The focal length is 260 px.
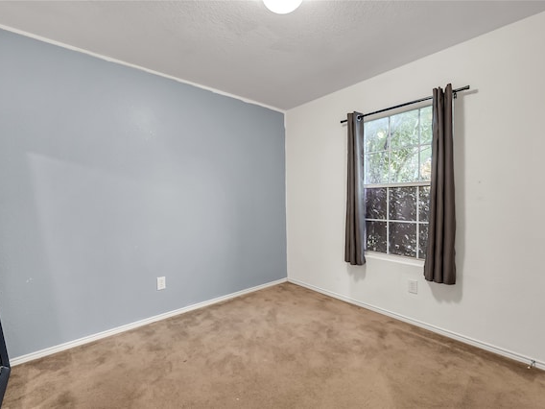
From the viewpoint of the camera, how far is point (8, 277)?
175cm

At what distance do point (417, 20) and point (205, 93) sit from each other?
1.96 metres

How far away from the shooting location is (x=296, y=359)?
1885 millimetres

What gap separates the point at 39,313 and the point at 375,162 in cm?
318

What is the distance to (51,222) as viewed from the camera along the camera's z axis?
6.25ft

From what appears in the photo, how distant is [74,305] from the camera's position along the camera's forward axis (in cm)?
202

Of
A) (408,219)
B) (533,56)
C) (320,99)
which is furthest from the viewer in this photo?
(320,99)

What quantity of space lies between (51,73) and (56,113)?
0.97ft

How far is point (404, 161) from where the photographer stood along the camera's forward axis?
2517mm

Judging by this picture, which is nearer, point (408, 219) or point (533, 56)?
point (533, 56)

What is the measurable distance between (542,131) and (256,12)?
203 centimetres

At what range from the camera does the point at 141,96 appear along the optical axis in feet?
7.67

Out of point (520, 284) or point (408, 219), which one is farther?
point (408, 219)

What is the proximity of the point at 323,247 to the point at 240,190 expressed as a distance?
3.99 feet

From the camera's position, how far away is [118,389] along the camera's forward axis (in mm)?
1571

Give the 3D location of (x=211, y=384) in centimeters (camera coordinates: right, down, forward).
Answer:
(-39, 114, 163)

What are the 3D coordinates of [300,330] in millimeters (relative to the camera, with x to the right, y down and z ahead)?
(246, 1109, 2292)

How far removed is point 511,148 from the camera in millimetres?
1894

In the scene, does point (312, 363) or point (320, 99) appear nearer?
point (312, 363)

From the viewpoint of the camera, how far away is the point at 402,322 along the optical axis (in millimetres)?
2454

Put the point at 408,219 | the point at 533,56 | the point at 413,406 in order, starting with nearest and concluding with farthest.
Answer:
1. the point at 413,406
2. the point at 533,56
3. the point at 408,219

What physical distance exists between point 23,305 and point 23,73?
5.47 ft

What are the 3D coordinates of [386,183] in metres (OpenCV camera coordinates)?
(1.14, -0.21, 2.64)
